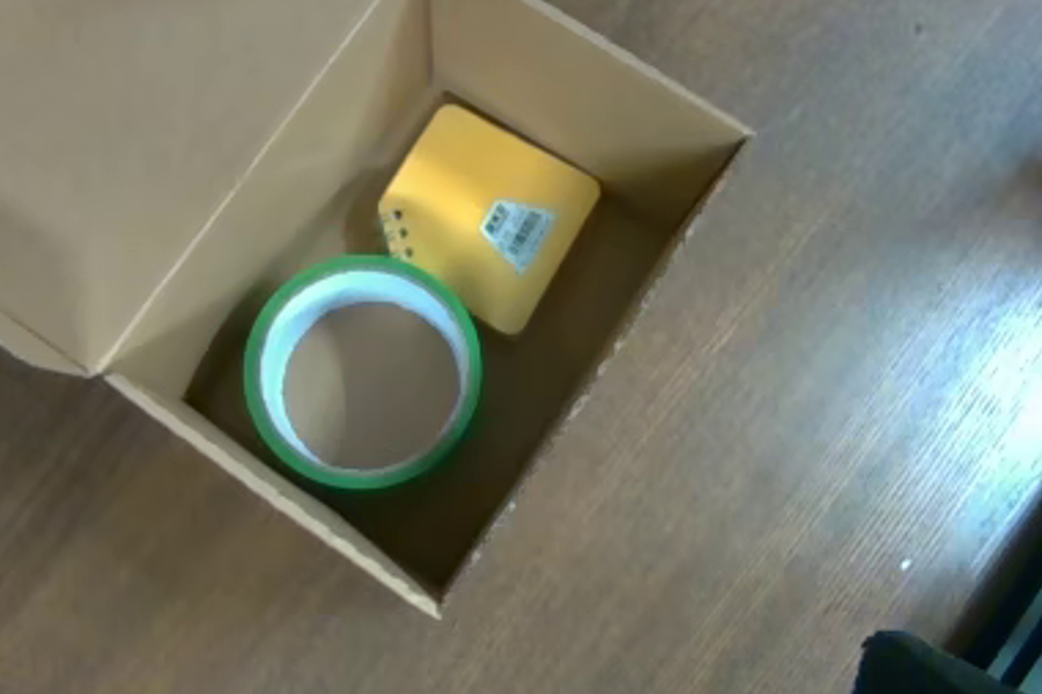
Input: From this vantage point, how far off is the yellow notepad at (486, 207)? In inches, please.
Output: about 14.9 inches
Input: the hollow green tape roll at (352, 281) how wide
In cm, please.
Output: about 8.9 centimetres
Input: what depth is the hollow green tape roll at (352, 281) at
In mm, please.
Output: about 348 millimetres
